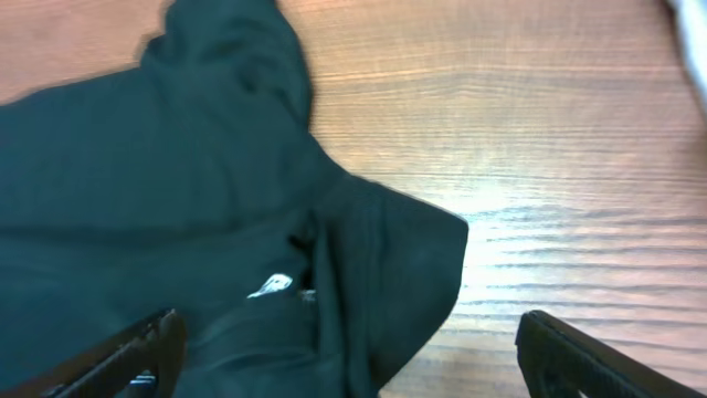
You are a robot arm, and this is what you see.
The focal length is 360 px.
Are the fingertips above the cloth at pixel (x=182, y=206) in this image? nope
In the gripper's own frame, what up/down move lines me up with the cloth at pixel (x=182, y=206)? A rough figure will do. 5 centimetres down
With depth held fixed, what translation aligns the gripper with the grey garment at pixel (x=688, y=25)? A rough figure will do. 21 centimetres to the right, then 8 centimetres up
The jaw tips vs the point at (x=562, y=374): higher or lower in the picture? higher
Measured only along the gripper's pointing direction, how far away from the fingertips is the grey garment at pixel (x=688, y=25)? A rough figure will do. 17 centimetres
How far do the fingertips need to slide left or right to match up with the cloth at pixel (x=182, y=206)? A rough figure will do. 13 centimetres to the left
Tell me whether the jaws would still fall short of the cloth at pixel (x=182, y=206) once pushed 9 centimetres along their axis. yep
